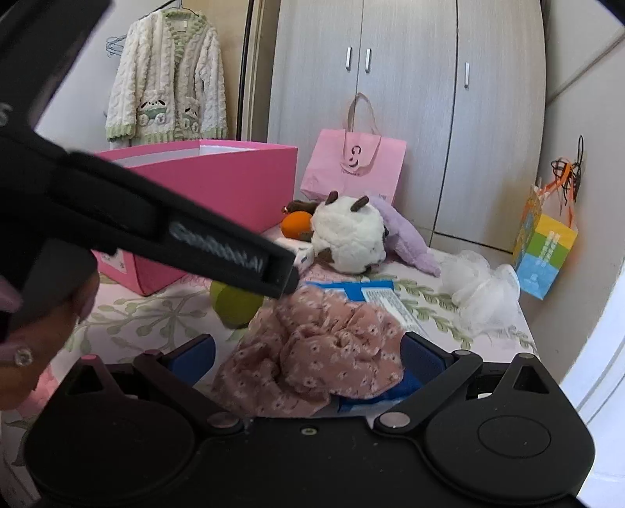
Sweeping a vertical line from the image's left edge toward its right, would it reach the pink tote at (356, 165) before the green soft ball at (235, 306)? no
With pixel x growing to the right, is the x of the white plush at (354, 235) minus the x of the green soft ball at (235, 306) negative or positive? positive
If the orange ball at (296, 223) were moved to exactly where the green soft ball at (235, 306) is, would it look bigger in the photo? yes
